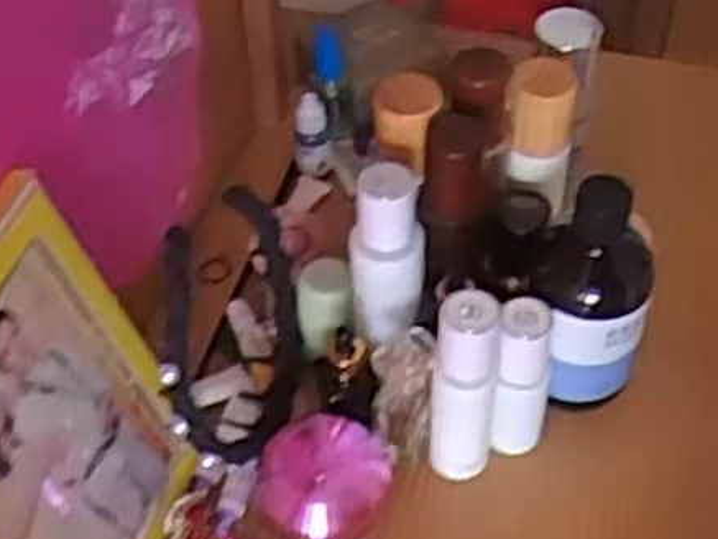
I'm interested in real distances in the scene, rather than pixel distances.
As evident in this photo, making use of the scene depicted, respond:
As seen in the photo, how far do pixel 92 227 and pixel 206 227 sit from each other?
0.654 ft

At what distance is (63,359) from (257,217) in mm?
134

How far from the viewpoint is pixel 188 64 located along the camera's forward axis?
54.8 cm

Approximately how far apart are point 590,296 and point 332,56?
29.4cm

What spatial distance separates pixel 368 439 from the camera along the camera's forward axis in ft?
2.041

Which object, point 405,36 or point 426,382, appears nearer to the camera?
point 426,382

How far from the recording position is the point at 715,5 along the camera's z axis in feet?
4.493

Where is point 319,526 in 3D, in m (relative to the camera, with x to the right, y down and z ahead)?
(-0.021, 0.139, 0.591)

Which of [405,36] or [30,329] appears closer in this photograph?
[30,329]

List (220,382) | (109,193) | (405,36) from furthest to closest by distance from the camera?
(405,36), (220,382), (109,193)

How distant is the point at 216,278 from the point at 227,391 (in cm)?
8.7

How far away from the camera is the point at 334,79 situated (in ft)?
2.579

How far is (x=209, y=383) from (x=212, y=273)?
0.283 ft

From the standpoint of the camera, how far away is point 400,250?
60.8 centimetres

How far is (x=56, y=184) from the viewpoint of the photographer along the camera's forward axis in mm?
586

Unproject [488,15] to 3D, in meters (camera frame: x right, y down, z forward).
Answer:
(0.211, -0.412, 1.722)

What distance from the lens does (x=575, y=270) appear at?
0.602 meters

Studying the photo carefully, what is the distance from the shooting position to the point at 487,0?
1724 millimetres

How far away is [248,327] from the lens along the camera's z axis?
0.690 m

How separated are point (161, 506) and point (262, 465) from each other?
62 millimetres

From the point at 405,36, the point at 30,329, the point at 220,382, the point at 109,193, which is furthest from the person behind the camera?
the point at 405,36

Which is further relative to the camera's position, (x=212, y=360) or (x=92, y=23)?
(x=212, y=360)

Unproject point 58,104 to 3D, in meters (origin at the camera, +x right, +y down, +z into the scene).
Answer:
(-0.152, -0.084, 0.554)
